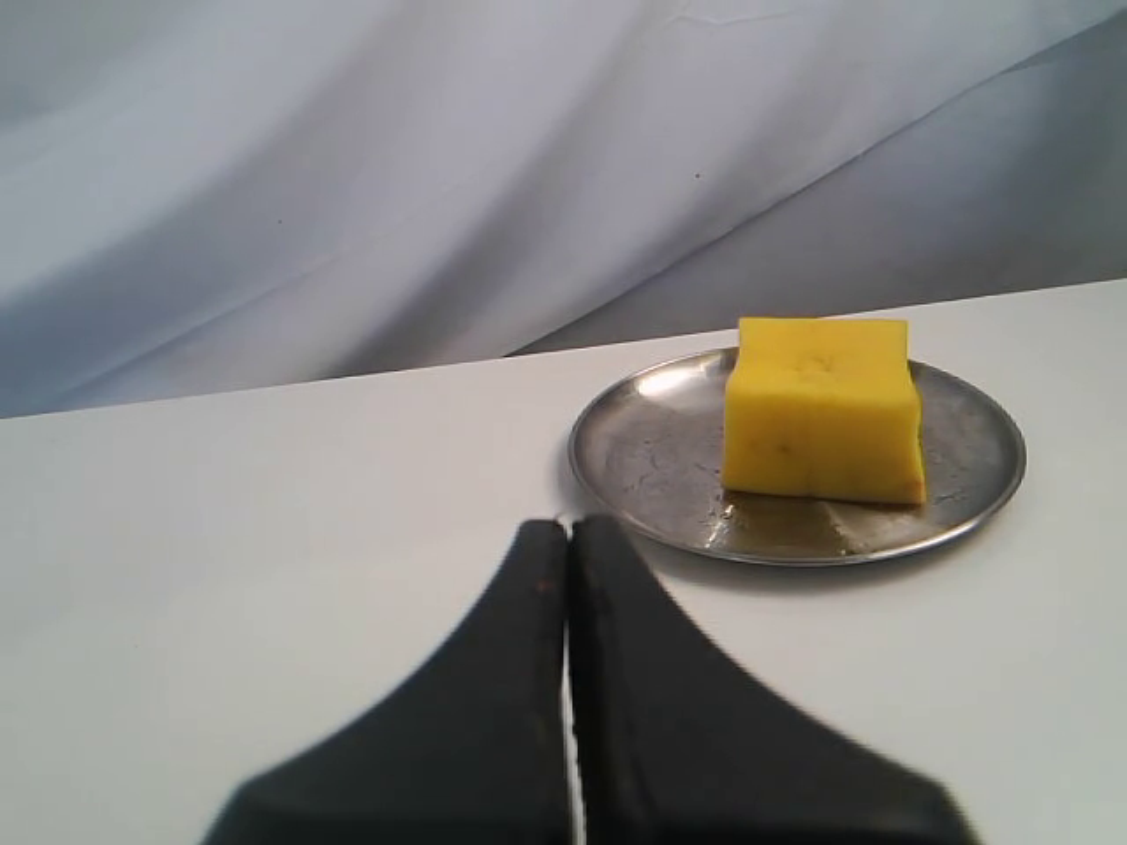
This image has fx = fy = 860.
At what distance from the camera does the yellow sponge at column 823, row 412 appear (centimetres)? 35.6 centimetres
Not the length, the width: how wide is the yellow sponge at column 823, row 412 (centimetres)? 7.6 centimetres
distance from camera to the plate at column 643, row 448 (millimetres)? 435 millimetres
